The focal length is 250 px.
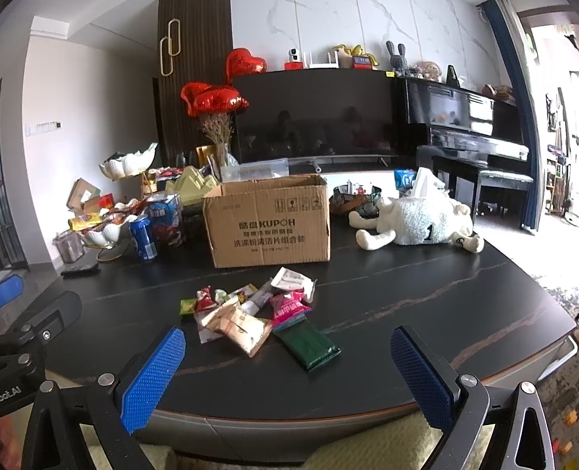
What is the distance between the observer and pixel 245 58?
1.487m

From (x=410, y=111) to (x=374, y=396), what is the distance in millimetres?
1908

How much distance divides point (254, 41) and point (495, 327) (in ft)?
7.272

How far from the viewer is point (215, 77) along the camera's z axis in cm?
163.6

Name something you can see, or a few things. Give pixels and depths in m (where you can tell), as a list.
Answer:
- box (270, 226): 0.452 m
- dark green packet (310, 344): 0.288 m
- pink packet (288, 305): 0.333 m
- white plush sheep (418, 224): 0.497 m
- tan packet (239, 329): 0.300 m
- piano (474, 131)

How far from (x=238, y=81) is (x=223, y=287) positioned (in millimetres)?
1712

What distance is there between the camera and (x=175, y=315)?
0.370 meters

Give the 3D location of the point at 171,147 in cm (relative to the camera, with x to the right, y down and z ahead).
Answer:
(-99.0, -75.8, 185.9)

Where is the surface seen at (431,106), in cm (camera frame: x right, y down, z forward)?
(108.9, -101.5, 151.0)

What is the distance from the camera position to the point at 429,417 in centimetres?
6.2

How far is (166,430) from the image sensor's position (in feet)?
0.705

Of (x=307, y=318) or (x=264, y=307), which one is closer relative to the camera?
(x=307, y=318)

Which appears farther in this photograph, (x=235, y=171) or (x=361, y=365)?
(x=235, y=171)

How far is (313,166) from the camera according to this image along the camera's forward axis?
1.779m

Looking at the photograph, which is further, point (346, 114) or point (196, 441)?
point (346, 114)

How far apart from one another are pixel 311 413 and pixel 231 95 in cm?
170.5

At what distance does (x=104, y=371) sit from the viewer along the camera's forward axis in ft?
0.810

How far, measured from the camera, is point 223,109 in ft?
4.891
